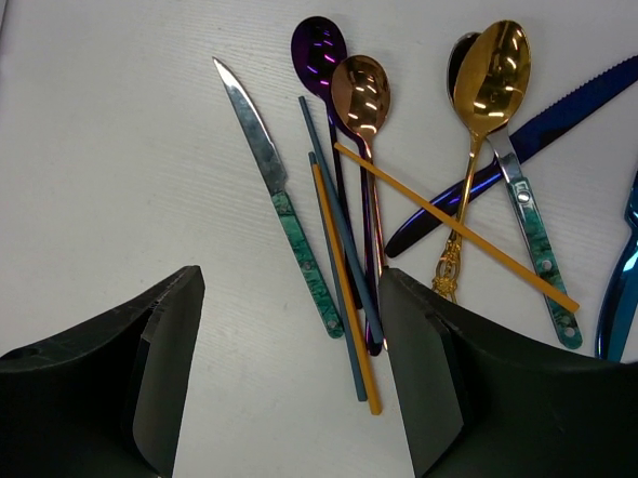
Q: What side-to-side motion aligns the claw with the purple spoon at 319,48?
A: 2.0 cm right
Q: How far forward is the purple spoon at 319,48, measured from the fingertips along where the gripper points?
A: 19.5 cm
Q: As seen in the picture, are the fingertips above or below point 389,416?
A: Above
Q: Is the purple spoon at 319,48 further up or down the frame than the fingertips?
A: Up
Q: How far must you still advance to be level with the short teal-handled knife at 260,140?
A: 17.4 cm
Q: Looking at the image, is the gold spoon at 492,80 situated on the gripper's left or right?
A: Right
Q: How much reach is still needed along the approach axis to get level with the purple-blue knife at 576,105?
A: 14.8 cm
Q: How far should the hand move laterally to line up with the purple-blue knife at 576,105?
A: 18.2 cm right
